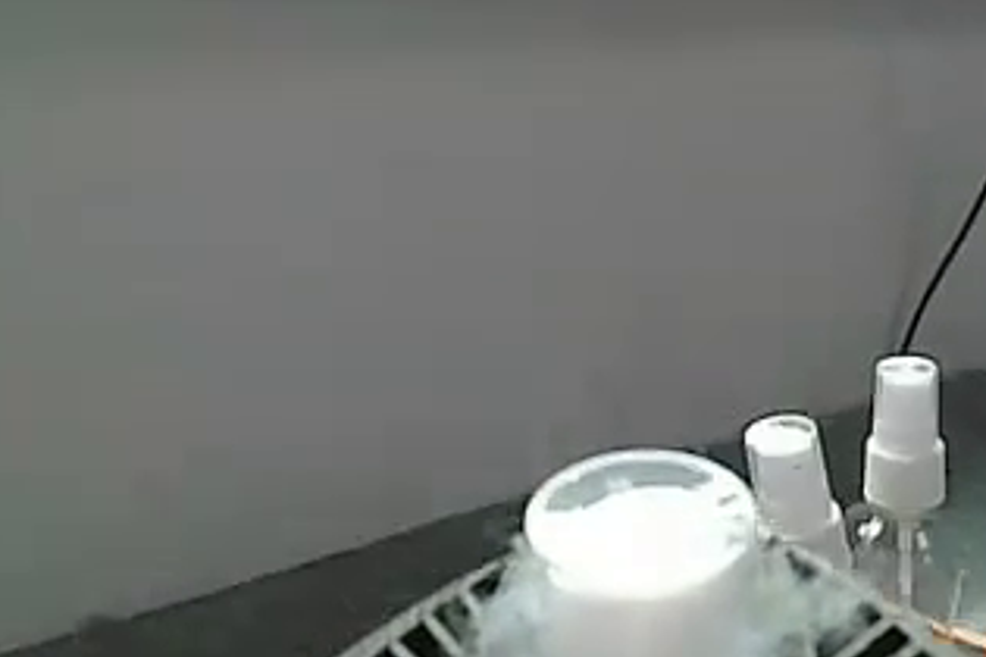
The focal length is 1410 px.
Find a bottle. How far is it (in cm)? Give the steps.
Position in the image: (906, 448)
Edge pixels: (865, 490), (944, 486)
Size in pixels = √((944 - 865)² + (490 - 486)²) = 79 px
Actual size ≈ 2.2 cm
Depth = focal length · actual size / size in pixels = 1410 · 2.2 / 79 = 39.3 cm
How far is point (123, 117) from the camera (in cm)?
46.3
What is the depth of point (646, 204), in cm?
62.9
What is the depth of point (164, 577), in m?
0.523
